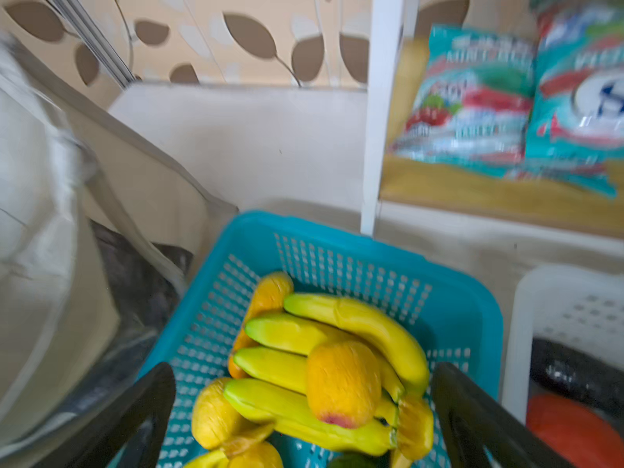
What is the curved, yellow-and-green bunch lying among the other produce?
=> It is a bunch of bananas, which may be artificial.
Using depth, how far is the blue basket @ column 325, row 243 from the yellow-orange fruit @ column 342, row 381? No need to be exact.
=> about 11 centimeters
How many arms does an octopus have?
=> An octopus has eight arms.
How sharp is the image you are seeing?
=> The image is somewhat soft and blurry, especially toward the edges.
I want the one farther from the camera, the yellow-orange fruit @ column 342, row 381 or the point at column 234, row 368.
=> the point at column 234, row 368
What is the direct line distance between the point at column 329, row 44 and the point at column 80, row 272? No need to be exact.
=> about 52 centimeters
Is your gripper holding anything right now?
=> Nothing that I can see.
